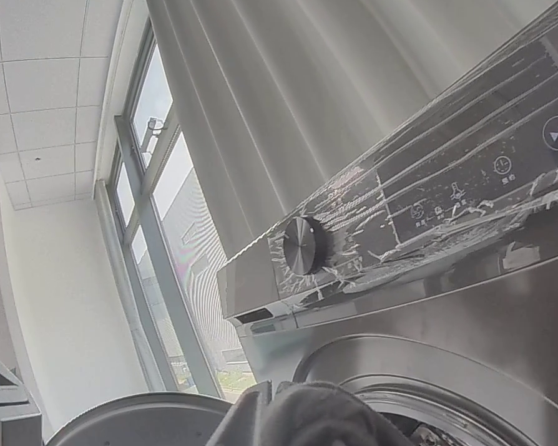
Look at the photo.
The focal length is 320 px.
Along the camera's viewing axis, point <148, 78> is 2359 millimetres out.
Of point <505, 203> and point <130, 321>, the one farther from the camera is point <130, 321>.
Relative to the camera, point <51, 140> sits at a depth of 2753 millimetres.
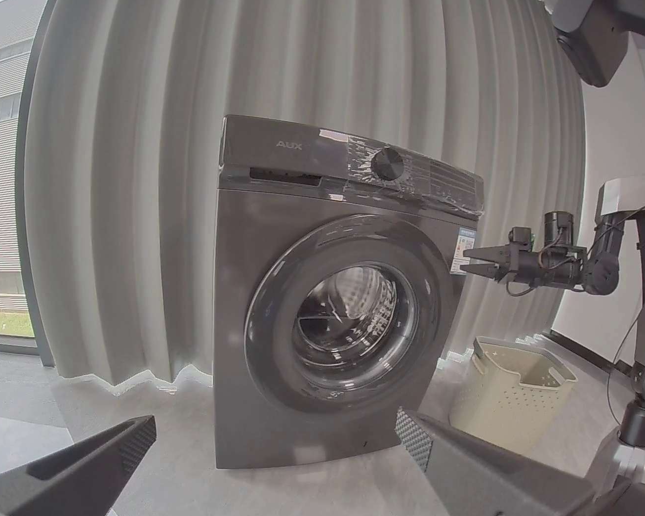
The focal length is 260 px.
Along the camera's viewing axis, point <454, 226> is 564 millimetres out.
Relative to the camera, point <484, 332> sits at a depth of 1464 millimetres.
